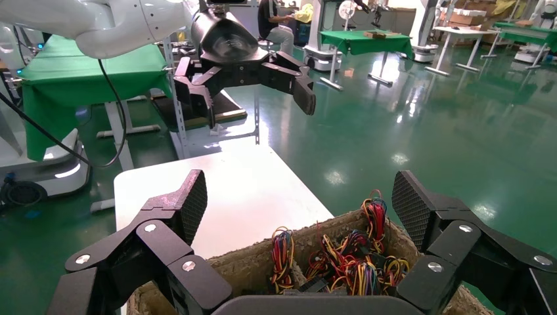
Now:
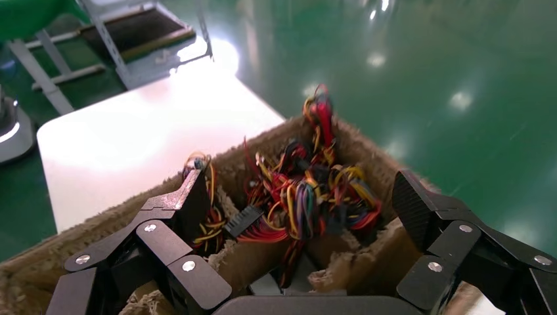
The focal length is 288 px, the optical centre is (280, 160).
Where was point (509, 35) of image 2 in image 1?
[530, 158]
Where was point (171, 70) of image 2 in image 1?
[221, 142]
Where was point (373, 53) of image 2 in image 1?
[398, 153]
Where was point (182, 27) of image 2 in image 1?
[238, 108]
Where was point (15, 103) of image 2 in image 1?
[82, 146]
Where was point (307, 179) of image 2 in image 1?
[368, 262]
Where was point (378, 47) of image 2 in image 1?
[403, 148]
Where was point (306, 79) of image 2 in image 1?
[334, 168]
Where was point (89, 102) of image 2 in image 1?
[140, 155]
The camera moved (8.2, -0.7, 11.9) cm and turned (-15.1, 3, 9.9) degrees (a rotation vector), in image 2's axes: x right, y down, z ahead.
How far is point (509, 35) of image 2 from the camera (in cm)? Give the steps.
Same point in image 1: (530, 158)
Lens distortion: small
Corrected for the turn = (530, 158) rotated by (15.1, -3, -9.9) degrees = (507, 39)
Parallax in y = 39 - 35 = 4 px, too small to triangulate
Estimated depth: about 217.3 cm
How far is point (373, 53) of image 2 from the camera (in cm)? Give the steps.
Same point in image 1: (398, 153)
Lens distortion: small
Corrected for the turn = (398, 153) rotated by (15.1, -3, -9.9) degrees = (377, 56)
Parallax in x = 377 - 373 = 4 px, too small to triangulate
Estimated depth: about 216.2 cm
